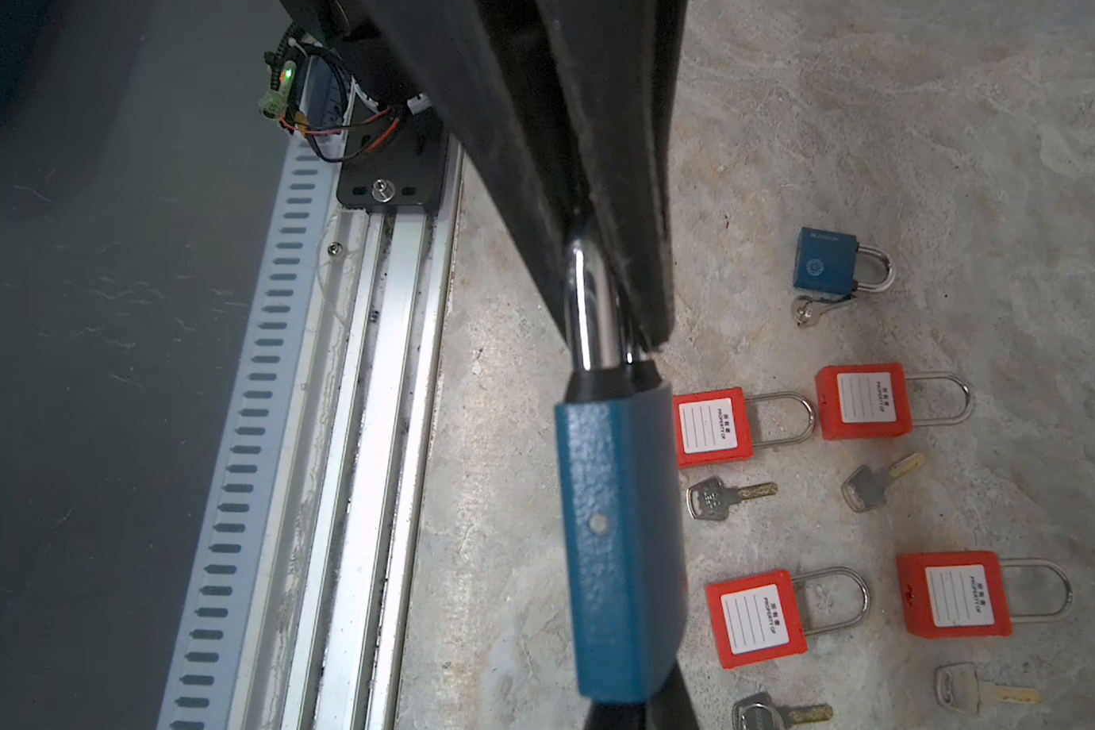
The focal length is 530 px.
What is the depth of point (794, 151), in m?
0.376
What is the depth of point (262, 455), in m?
0.335
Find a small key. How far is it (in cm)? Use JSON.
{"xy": [709, 497], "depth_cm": 31.7}
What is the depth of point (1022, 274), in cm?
34.4
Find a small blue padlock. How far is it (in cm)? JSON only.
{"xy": [825, 248], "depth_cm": 34.0}
